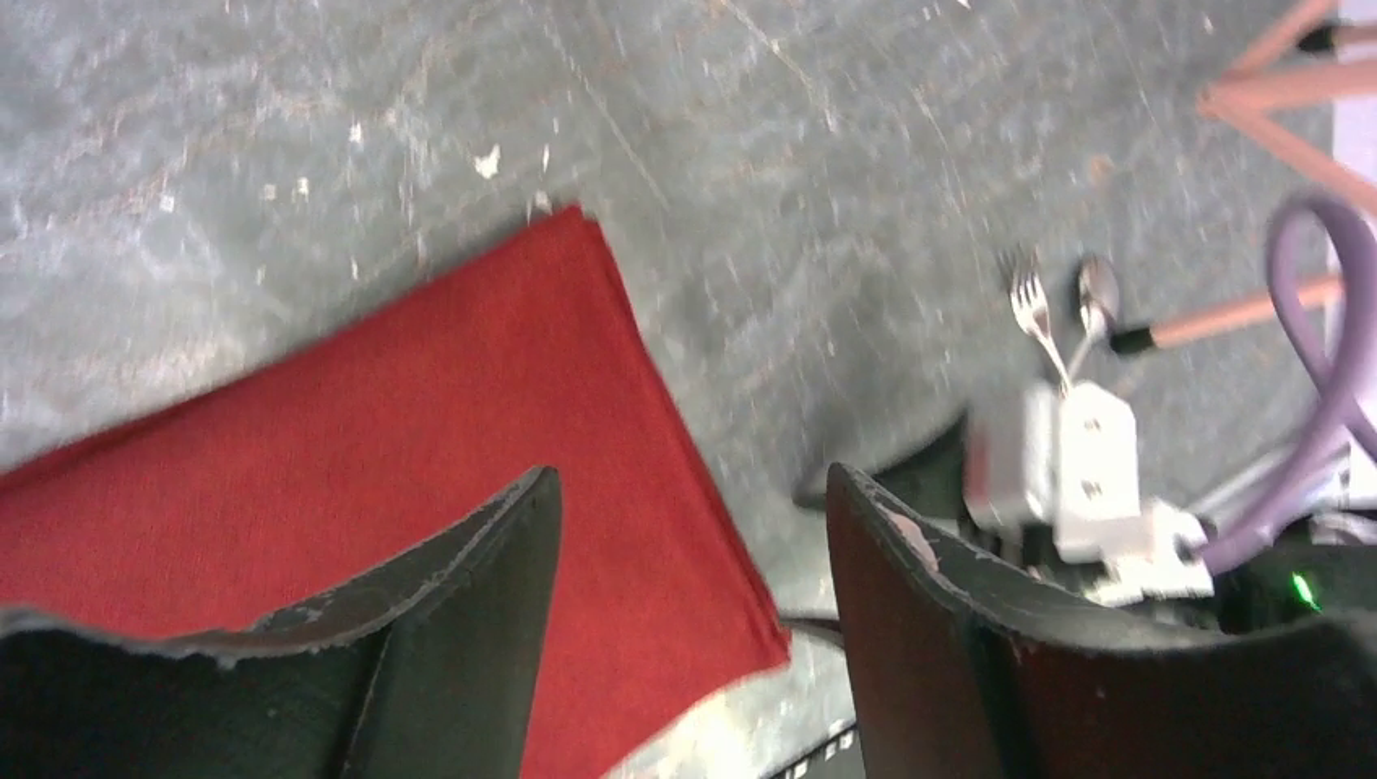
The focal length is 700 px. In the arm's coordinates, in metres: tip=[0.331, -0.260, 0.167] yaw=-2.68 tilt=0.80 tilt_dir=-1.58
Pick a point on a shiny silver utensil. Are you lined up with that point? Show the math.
Shiny silver utensil: pixel (1096, 284)
Going straight down, the gripper lands at: (535, 374)
Offset right in the picture: about 0.345 m
Offset up in the picture: about 0.028 m
Picture right, in the arm's axes = (cos(yaw), sin(yaw)) = (cos(-2.68), sin(-2.68)) = (-0.895, -0.445)
Picture up, in the arm's axes = (-sin(yaw), cos(yaw)) = (0.445, -0.895)
Move = offset right * picture right + offset up * picture up = 0.345 * (-0.895, -0.445) + 0.028 * (0.445, -0.895) = (-0.296, -0.179) m
Goal = tip + move = (0.331, -0.260) + (-0.296, -0.179) = (0.035, -0.439) m
Distance to move = sqrt((-0.296)^2 + (-0.179)^2) = 0.346 m
Lined up (within 0.02 m)? 0.346 >= 0.02, so no
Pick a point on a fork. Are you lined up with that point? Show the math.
Fork: pixel (1025, 284)
Going straight down, the gripper lands at: (535, 374)
Offset right in the picture: about 0.286 m
Offset up in the picture: about 0.030 m
Picture right, in the arm's axes = (cos(yaw), sin(yaw)) = (cos(-2.68), sin(-2.68)) = (-0.895, -0.445)
Picture up, in the arm's axes = (-sin(yaw), cos(yaw)) = (0.445, -0.895)
Move = offset right * picture right + offset up * picture up = 0.286 * (-0.895, -0.445) + 0.030 * (0.445, -0.895) = (-0.243, -0.154) m
Goal = tip + move = (0.331, -0.260) + (-0.243, -0.154) = (0.088, -0.414) m
Distance to move = sqrt((-0.243)^2 + (-0.154)^2) = 0.288 m
Lined up (within 0.02 m)? 0.288 >= 0.02, so no
